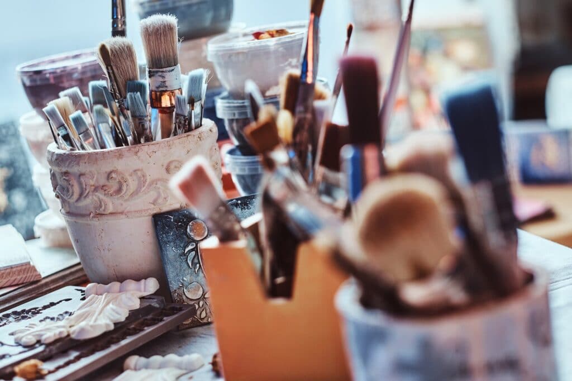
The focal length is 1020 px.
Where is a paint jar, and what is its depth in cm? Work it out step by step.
Location: (124, 201)
Edge pixels: (78, 255), (205, 119)
Apparent size = sqrt((205 - 78)^2 + (255 - 119)^2) = 186 px
Actual size: about 17.0 cm
Distance = focal length * actual size / apparent size = 1020 * 17.0 / 186 = 93.2 cm
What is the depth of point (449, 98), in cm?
63.1
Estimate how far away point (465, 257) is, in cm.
61.4
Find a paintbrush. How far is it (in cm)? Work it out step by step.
Location: (487, 183)
Edge pixels: (468, 85), (508, 293)
Apparent size = sqrt((508 - 468)^2 + (293 - 85)^2) = 212 px
Actual size: about 13.1 cm
Distance = focal length * actual size / apparent size = 1020 * 13.1 / 212 = 63.0 cm
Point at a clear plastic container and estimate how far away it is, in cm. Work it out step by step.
Location: (256, 57)
Edge pixels: (214, 69), (301, 45)
Apparent size = sqrt((301 - 214)^2 + (69 - 45)^2) = 90 px
Actual size: about 9.7 cm
Distance = focal length * actual size / apparent size = 1020 * 9.7 / 90 = 109.9 cm
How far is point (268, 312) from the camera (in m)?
0.748
